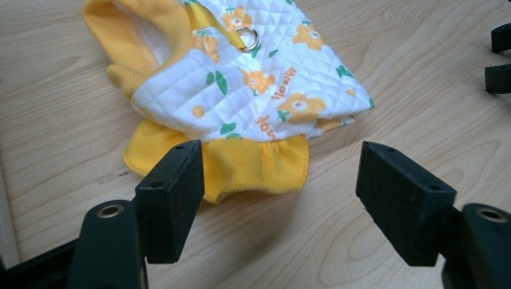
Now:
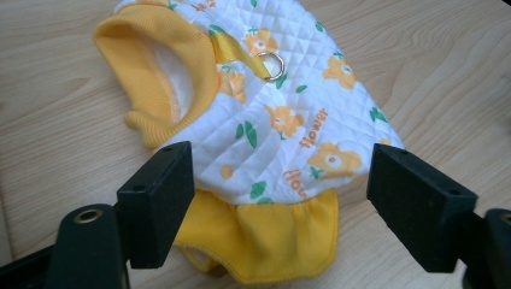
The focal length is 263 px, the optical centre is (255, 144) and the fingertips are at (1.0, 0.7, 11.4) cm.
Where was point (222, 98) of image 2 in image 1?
[194, 52]
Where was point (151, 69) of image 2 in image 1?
[135, 43]
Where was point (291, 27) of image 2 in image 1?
[263, 2]
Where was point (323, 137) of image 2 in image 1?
[292, 89]
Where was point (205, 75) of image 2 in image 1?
[181, 37]
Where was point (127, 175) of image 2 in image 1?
[114, 134]
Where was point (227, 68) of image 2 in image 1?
[201, 32]
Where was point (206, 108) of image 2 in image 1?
[179, 59]
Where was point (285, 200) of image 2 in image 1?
[253, 137]
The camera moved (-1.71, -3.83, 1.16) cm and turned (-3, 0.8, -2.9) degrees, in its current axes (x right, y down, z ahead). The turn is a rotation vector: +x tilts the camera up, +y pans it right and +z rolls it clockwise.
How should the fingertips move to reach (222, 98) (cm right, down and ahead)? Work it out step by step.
Match in image 1: (194, 52)
Lens distortion: small
Corrected for the turn = (194, 52) rotated by (3, -0.8, 2.9) degrees = (194, 33)
Shift in y = 33 - 98 = -65 px
Pixels from centre = 33 - 144 = -111 px
Depth = (focal length * move down - pixels from centre * move ahead) / shift = (263 * (-3.83) - (-111) * 1.16) / (-65) = (-1007.29 - (-128.76)) / (-65) = -878.53 / (-65) = 13.5 cm
Right of the camera = (x - centre x) * depth / focal length = (222 - 255) * 13.5 / 263 = -1.7 cm
Down from the camera = (y - centre y) * depth / focal length = (98 - 144) * 13.5 / 263 = -2.4 cm
Offset = (right, down, depth) - fingertips = (-1.7, -2.4, 13.5) - (1.0, 0.7, 11.4) = (-2.7, -3.1, 2.1) cm
Between the fingers? no
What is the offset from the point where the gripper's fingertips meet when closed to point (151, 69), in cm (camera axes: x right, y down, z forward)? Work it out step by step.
Match in image 1: (135, 43)
Lens distortion: small
Corrected for the turn = (135, 43) rotated by (3, -0.8, 2.9) degrees = (134, 20)
Shift in y = 20 - 69 = -49 px
Pixels from centre = 20 - 144 = -124 px
Depth = (focal length * move down - pixels from centre * move ahead) / shift = (263 * (-3.83) - (-124) * 1.16) / (-49) = (-1007.29 - (-143.84)) / (-49) = -863.45 / (-49) = 17.6 cm
Right of the camera = (x - centre x) * depth / focal length = (151 - 255) * 17.6 / 263 = -7.0 cm
Down from the camera = (y - centre y) * depth / focal length = (69 - 144) * 17.6 / 263 = -5.0 cm
Offset = (right, down, depth) - fingertips = (-7.0, -5.0, 17.6) - (1.0, 0.7, 11.4) = (-8.0, -5.7, 6.2) cm
Between the fingers? no
